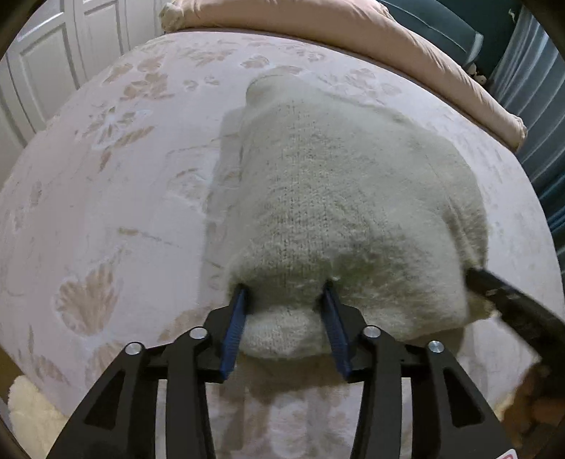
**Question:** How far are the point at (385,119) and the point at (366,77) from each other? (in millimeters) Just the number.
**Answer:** 327

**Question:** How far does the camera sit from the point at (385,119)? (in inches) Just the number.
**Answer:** 8

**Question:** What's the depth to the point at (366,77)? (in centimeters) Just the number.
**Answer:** 40

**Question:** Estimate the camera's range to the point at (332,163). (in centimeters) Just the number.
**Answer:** 13

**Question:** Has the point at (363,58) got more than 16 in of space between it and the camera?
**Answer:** Yep.

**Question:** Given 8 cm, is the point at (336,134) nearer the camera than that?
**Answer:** Nope.

